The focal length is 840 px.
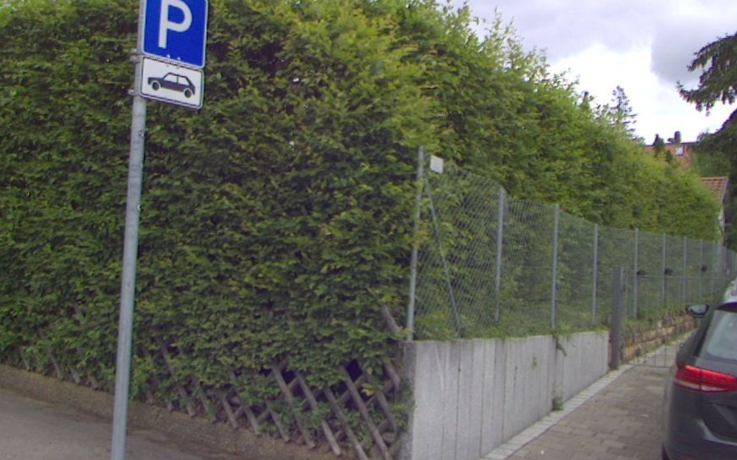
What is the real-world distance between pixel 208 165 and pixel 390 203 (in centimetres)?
143

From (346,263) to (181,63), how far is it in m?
1.61

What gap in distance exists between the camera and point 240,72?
19.6 feet

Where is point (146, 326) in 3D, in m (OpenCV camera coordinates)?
(-1.74, 0.72, 6.40)

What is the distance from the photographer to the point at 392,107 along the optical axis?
5.82 meters

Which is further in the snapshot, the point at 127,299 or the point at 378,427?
the point at 127,299

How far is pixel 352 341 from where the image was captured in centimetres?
549

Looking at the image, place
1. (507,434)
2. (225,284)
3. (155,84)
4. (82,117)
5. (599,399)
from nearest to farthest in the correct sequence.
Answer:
(155,84), (225,284), (82,117), (507,434), (599,399)

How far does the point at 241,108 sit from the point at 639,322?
8708 mm

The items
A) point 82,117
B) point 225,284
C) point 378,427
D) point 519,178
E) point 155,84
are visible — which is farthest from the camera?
point 519,178

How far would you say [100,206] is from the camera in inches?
257

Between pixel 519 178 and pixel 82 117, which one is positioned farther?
pixel 519 178

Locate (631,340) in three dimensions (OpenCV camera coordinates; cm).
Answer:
(352, 144, 1146)

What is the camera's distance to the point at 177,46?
4.91 metres

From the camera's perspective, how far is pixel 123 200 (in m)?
6.41

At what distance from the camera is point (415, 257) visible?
5695 millimetres

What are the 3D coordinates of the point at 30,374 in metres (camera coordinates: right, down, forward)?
(-2.95, 1.20, 7.06)

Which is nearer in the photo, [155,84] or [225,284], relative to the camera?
[155,84]

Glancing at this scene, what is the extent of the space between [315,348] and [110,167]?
221 centimetres

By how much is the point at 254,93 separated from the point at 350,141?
0.77m

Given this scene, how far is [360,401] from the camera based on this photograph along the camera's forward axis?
18.1ft

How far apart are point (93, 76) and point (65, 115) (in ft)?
1.35

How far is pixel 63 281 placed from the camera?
676 cm
